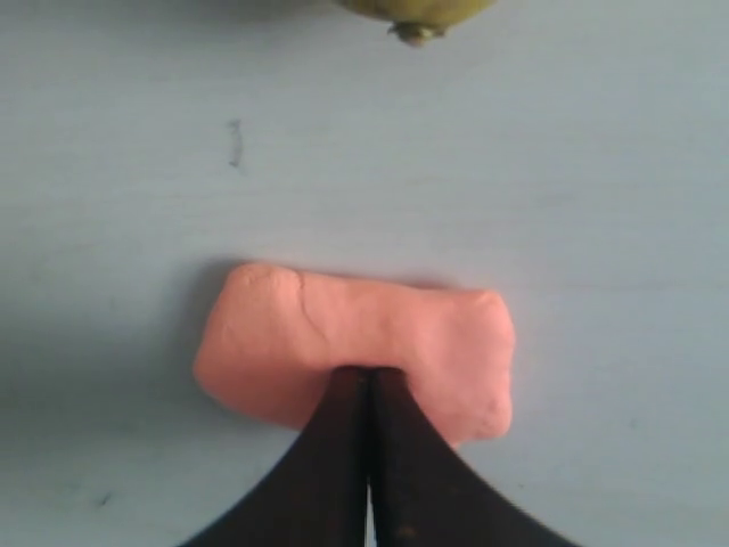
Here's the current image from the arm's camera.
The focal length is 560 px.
[request] Camera distance of the surface at [690, 78]? Answer in millimeters.
[reply] Approximately 109 millimeters
[request] Under 200 millimeters from the camera, the surface at [146, 171]? (Y/N)
[reply] Y
[request] What is the distance between the camera and the surface at [199, 100]? Answer in millimeters.
[reply] Approximately 119 millimeters
[request] Quick check: how far is the surface at [686, 252] from the surface at [146, 171]? Answer in millimeters.
[reply] Approximately 117 millimeters
[request] Figure out whether the surface at [686, 252] or the surface at [132, 443] is nearer the camera.
[reply] The surface at [686, 252]
